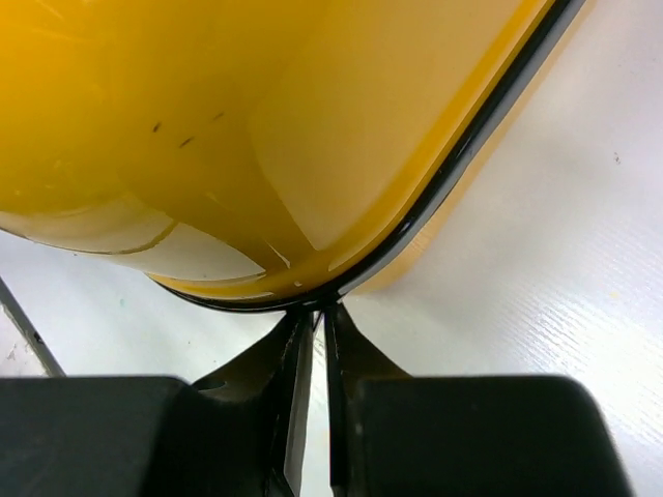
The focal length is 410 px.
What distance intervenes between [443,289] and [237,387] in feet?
0.605

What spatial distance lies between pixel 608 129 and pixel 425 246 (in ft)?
0.396

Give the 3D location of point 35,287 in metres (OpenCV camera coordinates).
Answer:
(-0.254, 0.030, 0.342)

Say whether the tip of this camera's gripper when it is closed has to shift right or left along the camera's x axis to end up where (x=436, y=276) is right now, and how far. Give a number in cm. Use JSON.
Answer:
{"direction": "right", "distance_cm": 6.5}

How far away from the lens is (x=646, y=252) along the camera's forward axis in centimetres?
20.7

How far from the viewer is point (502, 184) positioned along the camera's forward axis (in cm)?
23.7

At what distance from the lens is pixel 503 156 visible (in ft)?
0.790

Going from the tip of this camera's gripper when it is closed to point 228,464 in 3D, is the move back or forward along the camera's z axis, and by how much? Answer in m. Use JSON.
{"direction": "back", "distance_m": 0.109}

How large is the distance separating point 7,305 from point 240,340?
0.763ft

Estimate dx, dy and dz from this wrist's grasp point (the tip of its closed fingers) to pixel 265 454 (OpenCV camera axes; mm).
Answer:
(-4, 8, -95)

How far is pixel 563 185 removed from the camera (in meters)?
0.227

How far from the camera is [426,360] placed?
23.2cm

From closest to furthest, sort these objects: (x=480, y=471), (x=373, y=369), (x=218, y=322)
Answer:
(x=480, y=471) < (x=373, y=369) < (x=218, y=322)

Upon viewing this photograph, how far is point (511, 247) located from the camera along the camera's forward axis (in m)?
0.229

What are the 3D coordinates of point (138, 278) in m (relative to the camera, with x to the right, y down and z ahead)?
(-0.150, 0.020, 0.309)

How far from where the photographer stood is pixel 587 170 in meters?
0.224

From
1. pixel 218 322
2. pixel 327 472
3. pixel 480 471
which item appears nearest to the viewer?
pixel 480 471

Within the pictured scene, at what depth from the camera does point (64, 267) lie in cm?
33.7

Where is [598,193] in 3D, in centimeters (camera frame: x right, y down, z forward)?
(14.5, -3.2, 22.0)

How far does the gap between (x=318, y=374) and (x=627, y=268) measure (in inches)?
8.03

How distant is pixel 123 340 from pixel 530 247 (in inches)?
11.29

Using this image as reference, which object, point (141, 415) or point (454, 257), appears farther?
point (454, 257)

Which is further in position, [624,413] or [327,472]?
[624,413]

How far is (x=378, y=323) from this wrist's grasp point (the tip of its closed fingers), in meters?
0.103

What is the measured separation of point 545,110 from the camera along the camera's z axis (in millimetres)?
239

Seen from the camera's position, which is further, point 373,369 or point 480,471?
point 373,369

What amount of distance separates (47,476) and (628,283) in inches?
9.80
